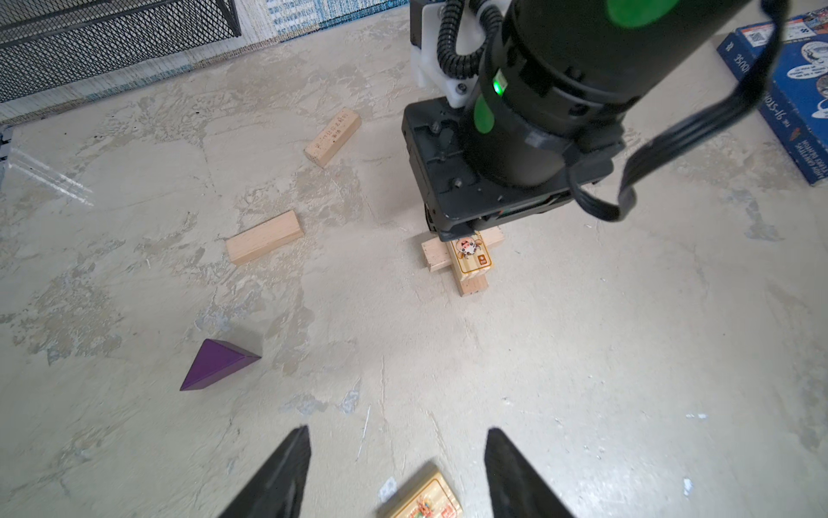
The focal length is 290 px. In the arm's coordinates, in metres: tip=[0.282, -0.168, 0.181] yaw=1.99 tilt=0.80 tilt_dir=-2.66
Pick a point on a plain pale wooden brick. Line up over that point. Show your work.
Plain pale wooden brick: at (280, 231)
Where the gripper would land: (408, 380)
Offset right in the picture ~ -0.130 m
Offset up in the picture ~ 0.134 m
Picture right, in the arm's axes = (cos(yaw), sin(yaw)) = (cos(1.99), sin(1.99)) = (-0.407, 0.913)
Picture up, in the arm's axes = (-sin(yaw), cos(yaw)) = (-0.913, -0.407)
Move = offset right * picture right + offset up * picture up = -0.130 * (-0.407, 0.913) + 0.134 * (-0.913, -0.407) = (-0.069, -0.173) m
Goal = tip + move = (0.282, -0.168) + (-0.069, -0.173) = (0.213, -0.341) m
Distance to move = sqrt((-0.069)**2 + (-0.173)**2) = 0.186 m
Lined up before the move (within 0.02 m)? 0.186 >= 0.02, so no
